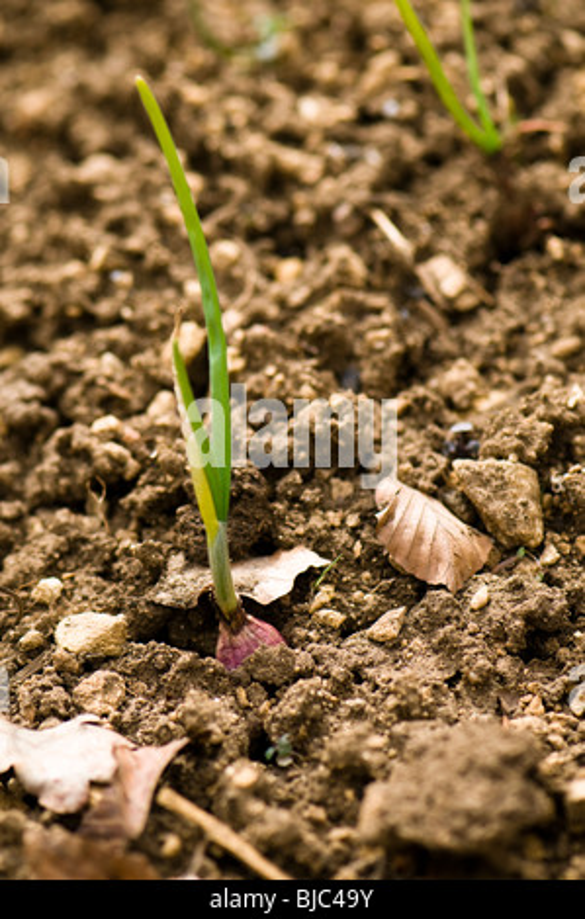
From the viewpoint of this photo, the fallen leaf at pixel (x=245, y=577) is 40 cm away.
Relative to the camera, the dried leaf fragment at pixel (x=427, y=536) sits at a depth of 40 cm.
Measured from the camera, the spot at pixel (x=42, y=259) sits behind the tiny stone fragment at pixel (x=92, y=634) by 12 cm.
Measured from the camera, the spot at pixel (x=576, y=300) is 47 cm away.
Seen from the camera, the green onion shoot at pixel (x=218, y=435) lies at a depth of 37 cm.
